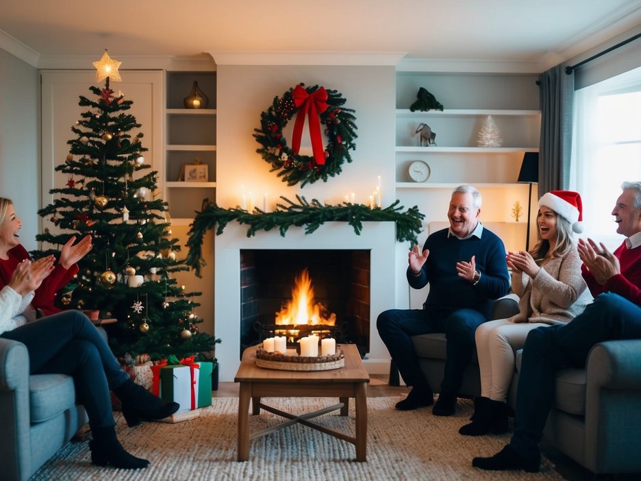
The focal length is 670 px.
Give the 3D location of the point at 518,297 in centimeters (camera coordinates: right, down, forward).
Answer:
(113, 33, 386)

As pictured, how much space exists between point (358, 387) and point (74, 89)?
11.9ft

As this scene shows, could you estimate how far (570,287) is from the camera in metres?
3.23

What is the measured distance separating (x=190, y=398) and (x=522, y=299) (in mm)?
1856

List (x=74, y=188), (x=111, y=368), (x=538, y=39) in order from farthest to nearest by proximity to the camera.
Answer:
(x=538, y=39)
(x=74, y=188)
(x=111, y=368)

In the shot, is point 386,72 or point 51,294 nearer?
point 51,294

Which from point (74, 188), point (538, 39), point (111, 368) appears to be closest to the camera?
point (111, 368)

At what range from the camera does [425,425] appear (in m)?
3.44

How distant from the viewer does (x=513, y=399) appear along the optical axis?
316 centimetres

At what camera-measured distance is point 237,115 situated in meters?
5.08

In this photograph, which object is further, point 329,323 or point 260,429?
point 329,323

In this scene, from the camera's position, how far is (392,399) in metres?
4.06

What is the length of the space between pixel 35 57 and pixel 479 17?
330 centimetres

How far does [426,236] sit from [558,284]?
2281mm

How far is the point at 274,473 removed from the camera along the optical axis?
2740 millimetres

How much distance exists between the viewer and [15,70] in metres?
4.85

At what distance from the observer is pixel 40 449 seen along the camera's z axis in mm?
2456

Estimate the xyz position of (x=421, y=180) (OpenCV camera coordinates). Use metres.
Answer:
(0.82, -0.48, 5.45)

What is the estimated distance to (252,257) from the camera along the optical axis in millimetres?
5343

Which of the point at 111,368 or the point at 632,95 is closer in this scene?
the point at 111,368

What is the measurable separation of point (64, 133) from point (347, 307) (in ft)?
8.65

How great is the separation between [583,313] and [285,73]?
318 cm

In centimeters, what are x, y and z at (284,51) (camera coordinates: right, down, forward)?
(-27, -141, 503)
